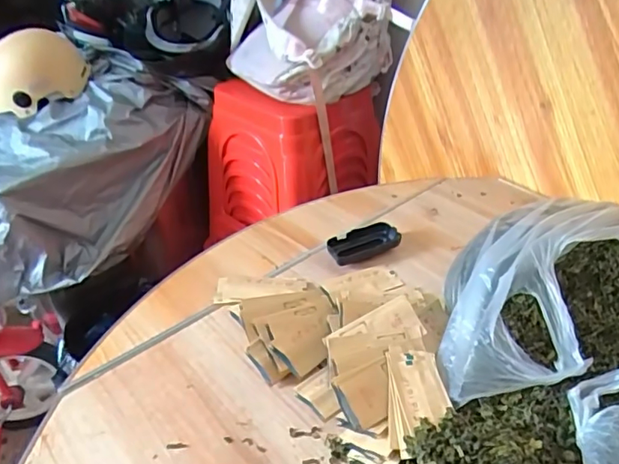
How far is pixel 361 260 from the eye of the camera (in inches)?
30.00

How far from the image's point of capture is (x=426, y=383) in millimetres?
538

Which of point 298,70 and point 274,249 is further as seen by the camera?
point 298,70

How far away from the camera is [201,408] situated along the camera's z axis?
22.83 inches

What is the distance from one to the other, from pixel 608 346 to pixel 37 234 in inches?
41.92

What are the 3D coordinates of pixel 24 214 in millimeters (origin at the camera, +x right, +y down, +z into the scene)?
(-583, -37, 1087)

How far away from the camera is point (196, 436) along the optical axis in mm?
555

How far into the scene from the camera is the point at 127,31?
53.00 inches

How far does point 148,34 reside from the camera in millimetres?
1295

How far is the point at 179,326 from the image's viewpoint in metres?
0.673

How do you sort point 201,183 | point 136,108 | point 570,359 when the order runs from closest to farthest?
1. point 570,359
2. point 136,108
3. point 201,183

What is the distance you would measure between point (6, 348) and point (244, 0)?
3.263ft

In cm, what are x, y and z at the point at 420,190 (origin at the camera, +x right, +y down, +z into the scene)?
(20.1, -7.6, 94.1)

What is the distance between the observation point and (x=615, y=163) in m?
0.813

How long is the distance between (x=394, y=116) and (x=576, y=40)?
1.339 ft

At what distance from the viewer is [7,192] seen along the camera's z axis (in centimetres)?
106.1

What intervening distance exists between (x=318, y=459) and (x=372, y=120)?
0.870 metres

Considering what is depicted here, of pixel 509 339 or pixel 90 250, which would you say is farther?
pixel 90 250

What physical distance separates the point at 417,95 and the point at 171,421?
78.9 centimetres

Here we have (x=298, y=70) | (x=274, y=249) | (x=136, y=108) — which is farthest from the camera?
(x=136, y=108)

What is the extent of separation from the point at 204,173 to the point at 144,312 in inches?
26.83

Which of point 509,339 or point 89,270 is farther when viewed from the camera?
point 89,270

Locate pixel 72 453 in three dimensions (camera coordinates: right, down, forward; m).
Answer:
(-0.240, 0.224, 0.545)
